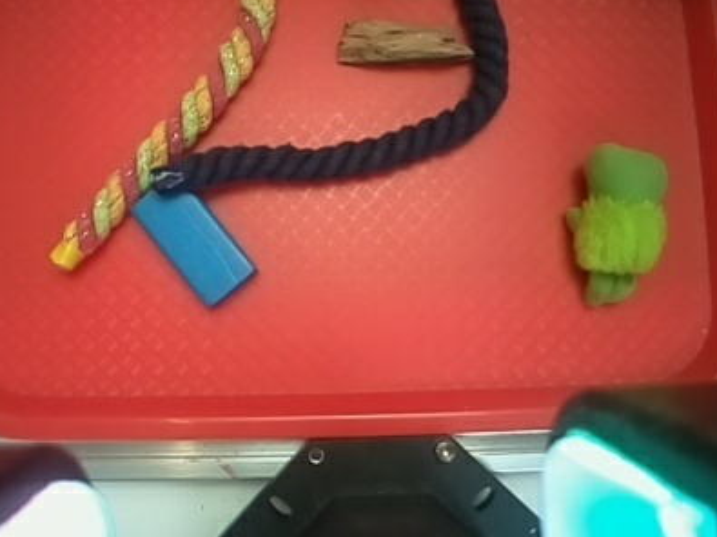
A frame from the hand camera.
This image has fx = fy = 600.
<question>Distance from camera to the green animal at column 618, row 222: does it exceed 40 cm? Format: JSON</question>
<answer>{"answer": false}</answer>
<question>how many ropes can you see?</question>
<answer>there are two ropes.</answer>
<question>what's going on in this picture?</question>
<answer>a red tray holds a dark rope, a multicolored twisted rope, a blue block, a piece of wood and a fuzzy green toy, with parts of a gripper showing at the bottom.</answer>
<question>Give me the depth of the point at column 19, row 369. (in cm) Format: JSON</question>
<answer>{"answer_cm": 26.7}</answer>
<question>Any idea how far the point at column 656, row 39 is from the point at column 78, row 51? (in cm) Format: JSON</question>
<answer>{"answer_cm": 28.8}</answer>
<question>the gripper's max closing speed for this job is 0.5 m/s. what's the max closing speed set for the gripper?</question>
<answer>it's set to 0.5 m/s.</answer>
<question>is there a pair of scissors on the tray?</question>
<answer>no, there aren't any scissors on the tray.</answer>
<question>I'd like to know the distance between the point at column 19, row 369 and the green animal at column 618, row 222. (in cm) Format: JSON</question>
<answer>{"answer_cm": 27.8}</answer>
